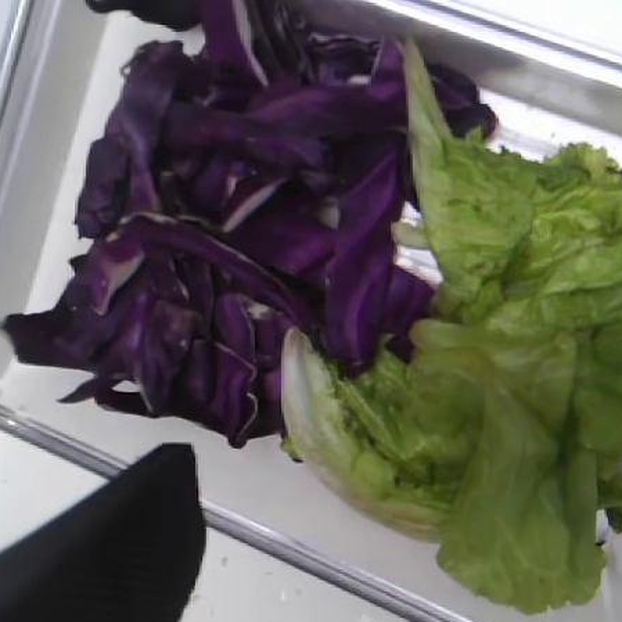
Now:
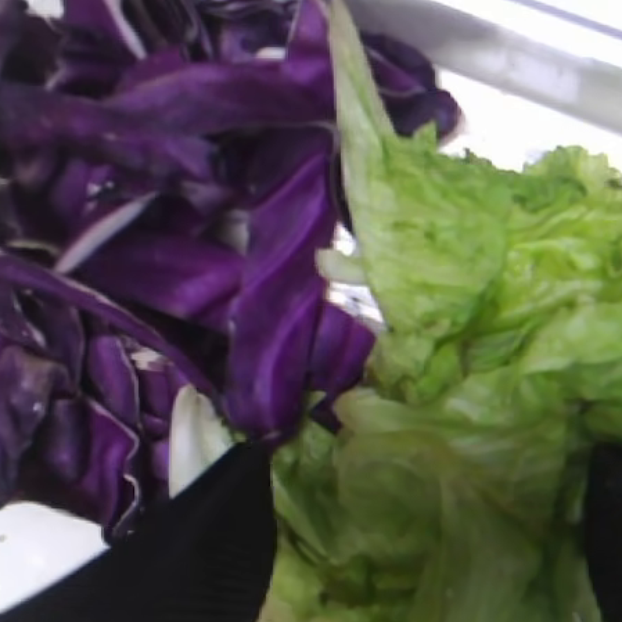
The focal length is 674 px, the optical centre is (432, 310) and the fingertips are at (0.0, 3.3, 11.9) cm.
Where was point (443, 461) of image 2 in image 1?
[487, 370]
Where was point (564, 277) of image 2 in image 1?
[574, 236]
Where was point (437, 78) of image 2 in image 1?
[479, 95]
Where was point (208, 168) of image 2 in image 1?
[321, 160]
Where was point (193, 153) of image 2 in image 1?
[310, 149]
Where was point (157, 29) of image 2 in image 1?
[279, 63]
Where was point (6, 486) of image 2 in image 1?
[160, 402]
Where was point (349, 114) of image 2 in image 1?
[418, 121]
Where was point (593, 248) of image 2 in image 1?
[595, 215]
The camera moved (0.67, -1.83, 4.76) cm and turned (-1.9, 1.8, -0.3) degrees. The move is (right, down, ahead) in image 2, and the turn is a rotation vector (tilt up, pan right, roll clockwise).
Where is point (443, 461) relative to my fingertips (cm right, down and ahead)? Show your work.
Match in image 1: (487, 370)
Lens distortion: small
Without the rotation = (487, 370) rotated by (1.9, -1.8, 0.3) degrees = (465, 348)
Disparity in y = 348 - 461 = -113 px
Pixels from centre = 348 - 310 = 38 px
Depth = (focal length * move down - pixels from centre * move ahead) / disparity = (674 * (-1.83) - 38 * 4.76) / (-113) = (-1233.42 - 180.88) / (-113) = -1414.3 / (-113) = 12.5 cm
Right of the camera = (x - centre x) * depth / focal length = (443 - 432) * 12.5 / 674 = 0.2 cm
Down from the camera = (y - centre y) * depth / focal length = (461 - 310) * 12.5 / 674 = 2.8 cm
Offset = (right, down, depth) - fingertips = (0.2, 2.8, 12.5) - (0.0, 3.3, 11.9) = (0.2, -0.5, 0.6) cm
Between the fingers? maybe
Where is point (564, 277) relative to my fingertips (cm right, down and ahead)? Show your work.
Match in image 1: (574, 236)
Lens distortion: small
Without the rotation = (574, 236) rotated by (1.9, -1.8, 0.3) degrees = (553, 215)
Disparity in y = 215 - 277 = -62 px
Pixels from centre = 215 - 310 = -95 px
Depth = (focal length * move down - pixels from centre * move ahead) / disparity = (674 * (-1.83) - (-95) * 4.76) / (-62) = (-1233.42 - (-452.2)) / (-62) = -781.22 / (-62) = 12.6 cm
Right of the camera = (x - centre x) * depth / focal length = (564 - 432) * 12.6 / 674 = 2.5 cm
Down from the camera = (y - centre y) * depth / focal length = (277 - 310) * 12.6 / 674 = -0.6 cm
Offset = (right, down, depth) - fingertips = (2.5, -0.6, 12.6) - (0.0, 3.3, 11.9) = (2.5, -3.9, 0.7) cm
Between the fingers? no
